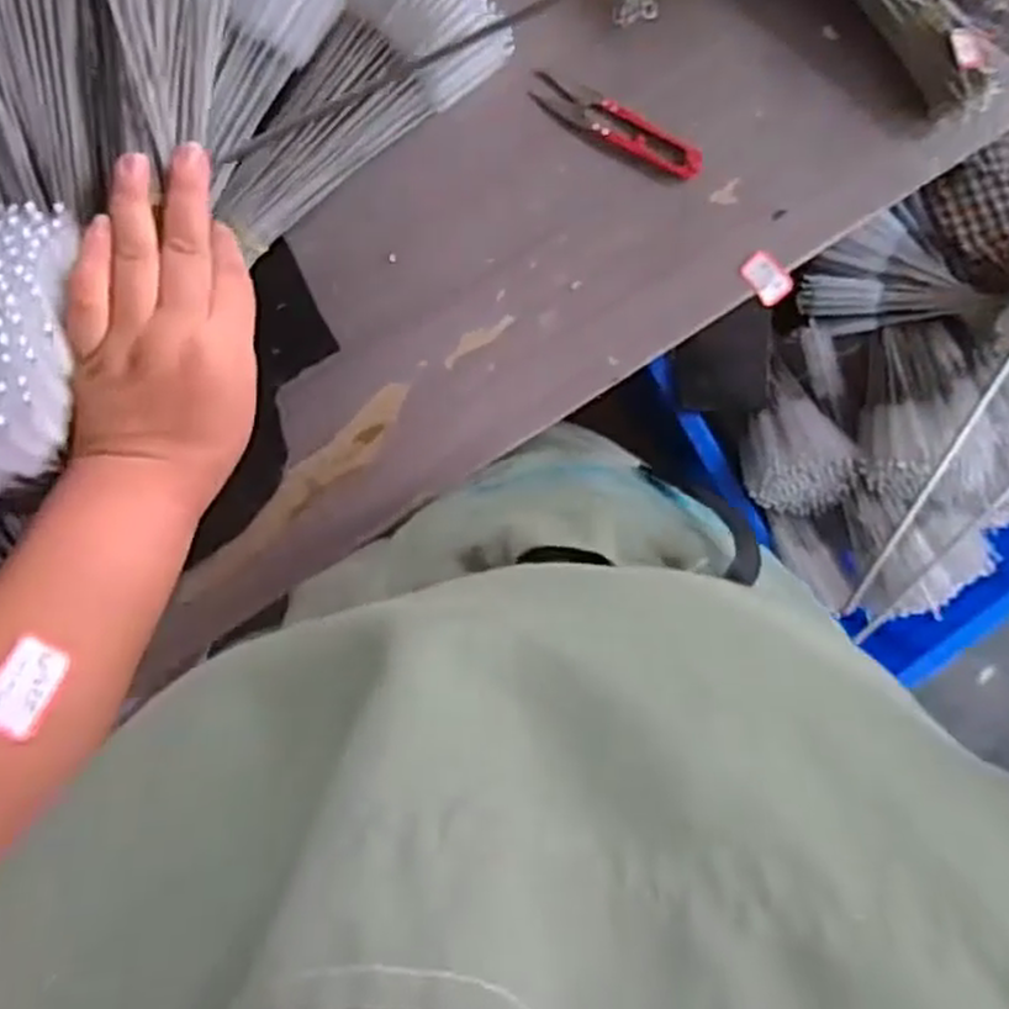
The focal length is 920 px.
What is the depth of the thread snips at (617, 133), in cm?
59.6
